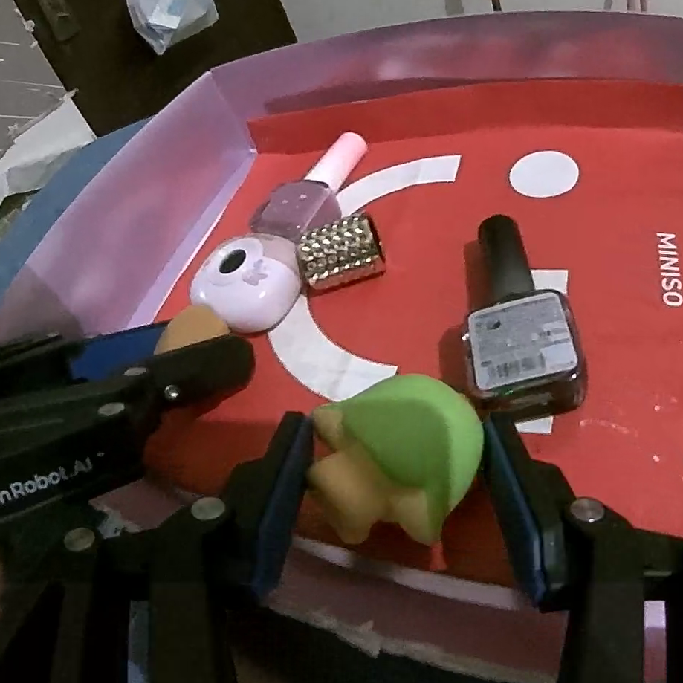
The estimated width of the studded gold cylinder is 3.4 centimetres.
Measured from the camera, the studded gold cylinder is 17.4 centimetres away.
